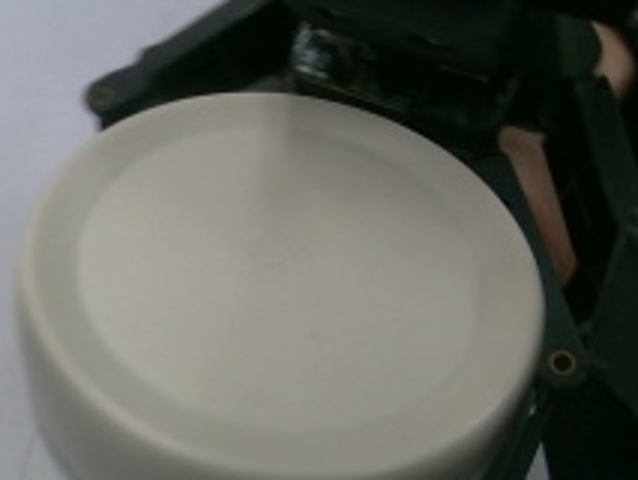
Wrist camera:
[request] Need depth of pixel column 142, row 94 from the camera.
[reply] 155 millimetres
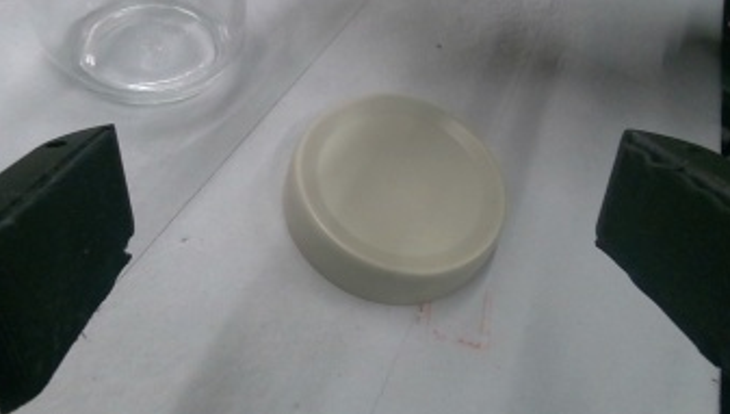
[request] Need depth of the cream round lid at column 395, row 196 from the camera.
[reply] 171 millimetres
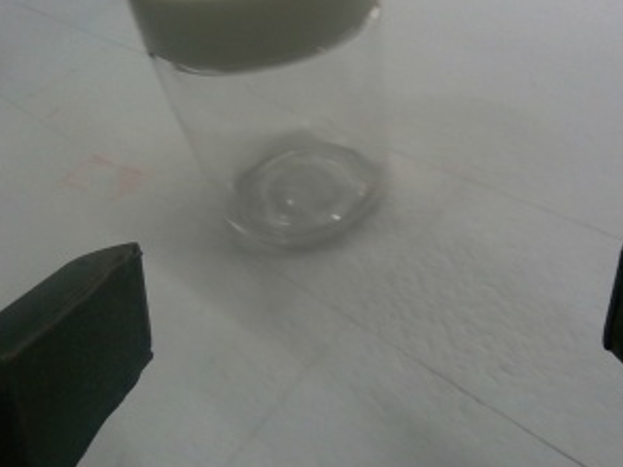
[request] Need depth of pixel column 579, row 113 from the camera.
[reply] 237 millimetres
